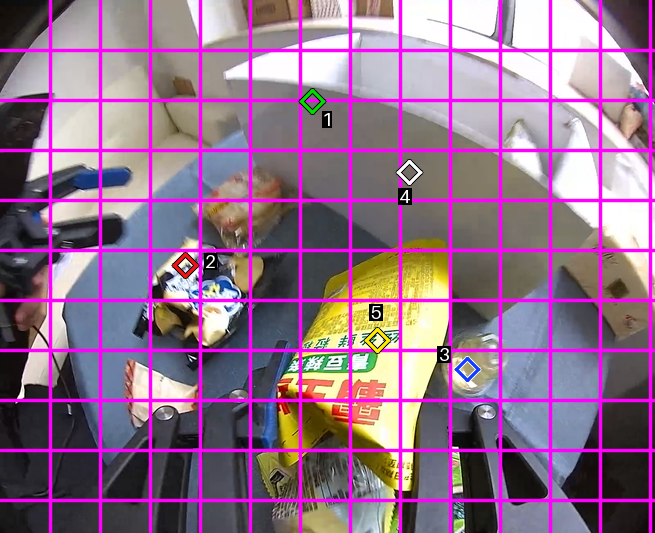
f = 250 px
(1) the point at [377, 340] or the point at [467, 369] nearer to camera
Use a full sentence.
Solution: Between the point at [377, 340] and the point at [467, 369], the lens is nearest to the point at [377, 340].
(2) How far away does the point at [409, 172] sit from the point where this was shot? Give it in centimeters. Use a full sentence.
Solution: The range from the camera to the point at [409, 172] is 13.6 cm.
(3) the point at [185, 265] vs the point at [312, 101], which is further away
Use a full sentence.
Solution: Of the pair the point at [185, 265] and the point at [312, 101], the one farther out is the point at [185, 265].
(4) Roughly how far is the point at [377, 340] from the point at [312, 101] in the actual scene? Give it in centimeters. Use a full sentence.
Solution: As the crow flies, the point at [377, 340] to the point at [312, 101] is 15.7 cm.
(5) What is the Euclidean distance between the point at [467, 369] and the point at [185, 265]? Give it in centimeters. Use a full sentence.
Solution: Measured point to point, the point at [467, 369] and the point at [185, 265] are 22.9 cm apart.
